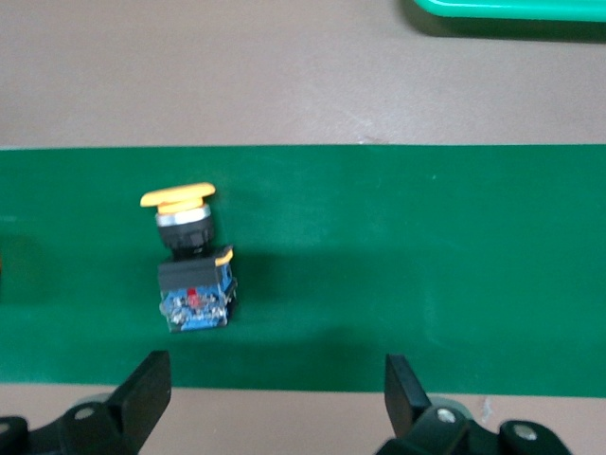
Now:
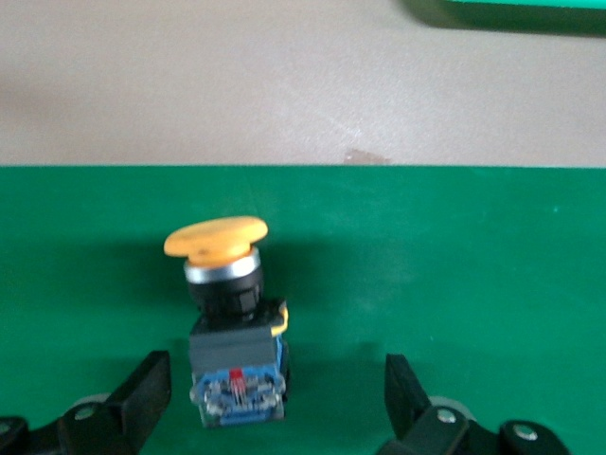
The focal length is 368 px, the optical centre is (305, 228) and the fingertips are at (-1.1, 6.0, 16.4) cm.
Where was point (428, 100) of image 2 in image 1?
[426, 95]
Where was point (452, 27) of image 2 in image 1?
[445, 35]
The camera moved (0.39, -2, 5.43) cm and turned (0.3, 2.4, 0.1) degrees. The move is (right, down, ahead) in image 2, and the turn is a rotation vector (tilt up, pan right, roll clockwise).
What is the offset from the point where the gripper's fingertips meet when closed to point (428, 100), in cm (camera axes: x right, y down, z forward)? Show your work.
In image 1: (426, 95)
Lens distortion: small
With the camera's turn undone = (426, 95) rotated by (-0.3, -2.4, -0.1) degrees = (409, 99)
Shift in x = 409 - 428 = -19 px
Pixels from centre = 409 - 305 = 104 px
Depth = (focal length * move right - pixels from centre * move ahead) / shift = (368 * 0.39 - 104 * 5.43) / (-19) = (143.52 - 564.72) / (-19) = -421.2 / (-19) = 22.2 cm
Right of the camera = (x - centre x) * depth / focal length = (428 - 305) * 22.2 / 368 = 7.4 cm
Down from the camera = (y - centre y) * depth / focal length = (100 - 228) * 22.2 / 368 = -7.7 cm
From the fingertips = (right, down, depth) - fingertips = (7.4, -7.7, 22.2) - (-1.1, 6.0, 16.4) = (8.5, -13.7, 5.8) cm
Is that point where the fingertips would close? no
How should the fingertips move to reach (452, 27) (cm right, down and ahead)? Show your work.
In image 1: (445, 35)
Lens distortion: small
With the camera's turn undone = (445, 35) rotated by (-0.3, -2.4, -0.1) degrees = (427, 40)
Shift in x = 427 - 452 = -25 px
Pixels from centre = 427 - 305 = 122 px
Depth = (focal length * move right - pixels from centre * move ahead) / shift = (368 * 0.39 - 122 * 5.43) / (-25) = (143.52 - 662.46) / (-25) = -518.94 / (-25) = 20.8 cm
Right of the camera ≈ 8.4 cm
Down from the camera ≈ -11.6 cm
From the fingertips = (right, down, depth) - fingertips = (8.4, -11.6, 20.8) - (-1.1, 6.0, 16.4) = (9.5, -17.6, 4.4) cm
Is that point where the fingertips would close? no
